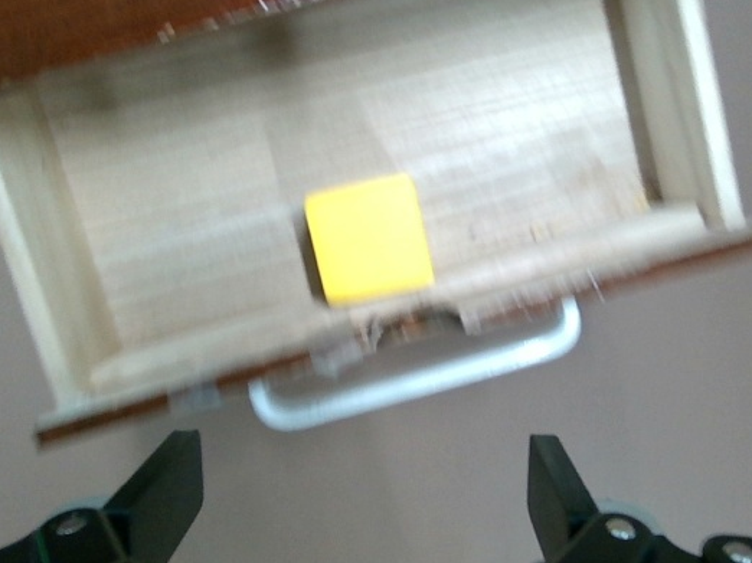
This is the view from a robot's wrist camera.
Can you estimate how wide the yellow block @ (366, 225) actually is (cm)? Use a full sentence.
The yellow block @ (366, 225) has a width of 4.9 cm.
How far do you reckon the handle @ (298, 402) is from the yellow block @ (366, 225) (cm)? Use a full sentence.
The real-world distance between the handle @ (298, 402) and the yellow block @ (366, 225) is approximately 9.9 cm.
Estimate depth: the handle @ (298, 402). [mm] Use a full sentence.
Measured from the camera, the handle @ (298, 402) is 280 mm away.
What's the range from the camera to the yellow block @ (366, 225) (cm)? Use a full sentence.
The range from the camera to the yellow block @ (366, 225) is 25.0 cm.
